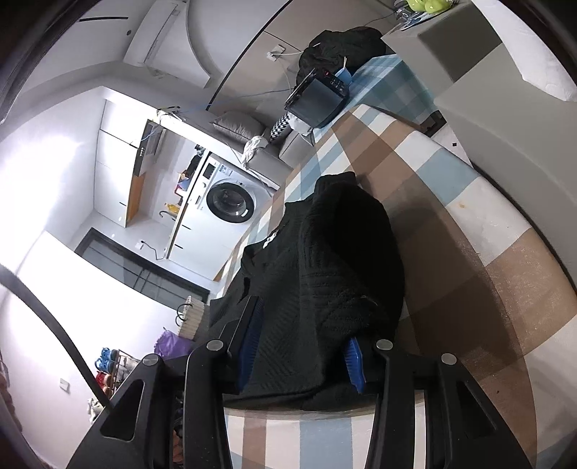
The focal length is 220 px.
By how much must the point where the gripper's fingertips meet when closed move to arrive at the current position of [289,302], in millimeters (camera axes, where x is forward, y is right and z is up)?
(136, -10, -31)

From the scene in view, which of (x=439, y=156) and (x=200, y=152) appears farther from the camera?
(x=200, y=152)

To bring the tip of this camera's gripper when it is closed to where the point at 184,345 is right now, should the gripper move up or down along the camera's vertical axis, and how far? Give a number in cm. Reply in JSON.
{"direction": "down", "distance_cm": 74.7}

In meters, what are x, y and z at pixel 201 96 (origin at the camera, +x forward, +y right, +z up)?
(1.817, -1.050, 1.670)

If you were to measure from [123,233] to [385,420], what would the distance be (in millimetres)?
3543

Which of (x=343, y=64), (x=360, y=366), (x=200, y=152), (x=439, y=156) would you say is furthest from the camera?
(x=200, y=152)

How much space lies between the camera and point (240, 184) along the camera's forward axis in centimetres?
193.9

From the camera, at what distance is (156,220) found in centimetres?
292.9

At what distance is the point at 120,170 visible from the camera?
1945mm

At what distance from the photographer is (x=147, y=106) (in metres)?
1.362

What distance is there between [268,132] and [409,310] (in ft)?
6.690

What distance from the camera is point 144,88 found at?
144.4cm

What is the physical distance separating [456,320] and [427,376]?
0.072 metres

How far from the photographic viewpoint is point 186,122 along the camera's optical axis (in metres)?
1.574

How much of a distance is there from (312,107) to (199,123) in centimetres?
141.7

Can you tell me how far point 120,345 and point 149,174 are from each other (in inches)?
88.12

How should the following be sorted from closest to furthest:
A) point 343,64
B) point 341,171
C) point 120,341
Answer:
point 341,171
point 343,64
point 120,341

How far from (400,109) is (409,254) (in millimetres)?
877

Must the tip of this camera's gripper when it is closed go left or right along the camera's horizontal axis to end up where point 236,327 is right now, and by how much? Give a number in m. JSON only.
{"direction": "left", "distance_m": 0.028}

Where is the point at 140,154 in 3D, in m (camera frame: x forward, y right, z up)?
(1.880, -1.798, 1.076)

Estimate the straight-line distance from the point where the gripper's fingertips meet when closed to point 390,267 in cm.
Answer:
8.1

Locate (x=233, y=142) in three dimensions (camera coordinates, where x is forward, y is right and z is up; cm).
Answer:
(179.3, -58.3, 96.9)

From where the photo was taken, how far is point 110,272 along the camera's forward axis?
6.892 feet

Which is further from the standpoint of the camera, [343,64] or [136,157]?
[136,157]

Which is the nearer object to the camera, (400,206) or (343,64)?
(400,206)

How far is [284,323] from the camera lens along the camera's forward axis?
0.249 metres

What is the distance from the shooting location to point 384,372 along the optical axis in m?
0.067
